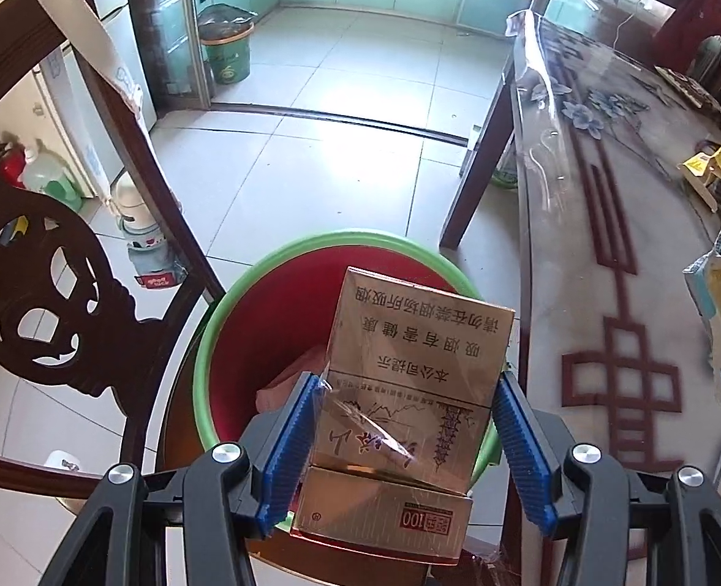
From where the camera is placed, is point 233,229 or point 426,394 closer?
point 426,394

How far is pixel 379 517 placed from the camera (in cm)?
10.3

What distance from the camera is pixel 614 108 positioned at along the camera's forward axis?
368mm

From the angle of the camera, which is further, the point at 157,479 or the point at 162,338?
the point at 162,338

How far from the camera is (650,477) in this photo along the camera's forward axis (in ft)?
0.204

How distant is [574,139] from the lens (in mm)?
313

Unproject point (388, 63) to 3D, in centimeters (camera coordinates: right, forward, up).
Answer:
(11.4, 170.4, 119.3)

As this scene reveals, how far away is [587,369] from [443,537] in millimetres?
158

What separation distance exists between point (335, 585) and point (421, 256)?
43.0 cm

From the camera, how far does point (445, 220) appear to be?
120.1cm

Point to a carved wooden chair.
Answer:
(9,256)

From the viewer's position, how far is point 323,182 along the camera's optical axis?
1258 mm

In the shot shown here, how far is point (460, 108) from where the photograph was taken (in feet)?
5.047

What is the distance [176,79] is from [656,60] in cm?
188.7

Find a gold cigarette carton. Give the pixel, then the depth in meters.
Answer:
(407, 403), 0.110 meters

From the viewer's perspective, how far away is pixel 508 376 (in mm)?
109

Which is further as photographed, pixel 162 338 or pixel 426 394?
pixel 162 338

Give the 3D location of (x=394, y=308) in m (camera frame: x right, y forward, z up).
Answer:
(0.010, 0.115, -0.005)

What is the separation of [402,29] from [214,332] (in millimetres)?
2411
